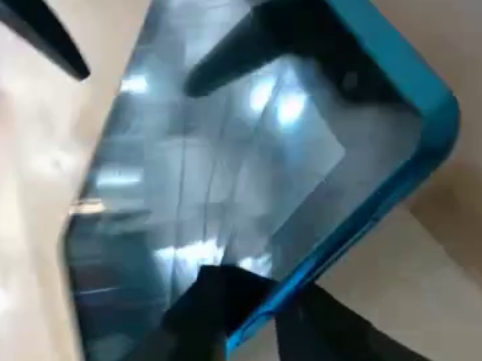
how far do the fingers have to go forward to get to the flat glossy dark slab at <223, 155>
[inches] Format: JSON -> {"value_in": 0.8}
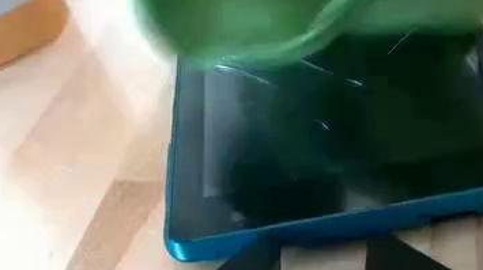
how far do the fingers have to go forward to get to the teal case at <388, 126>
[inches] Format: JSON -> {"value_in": 1.1}
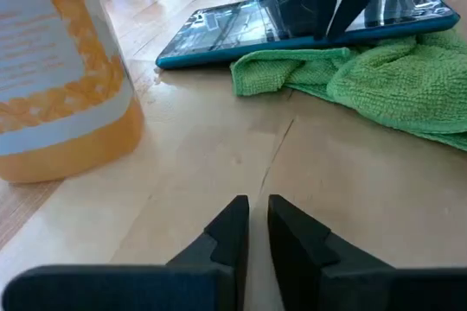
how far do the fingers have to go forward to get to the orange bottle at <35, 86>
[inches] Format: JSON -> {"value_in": 0.7}
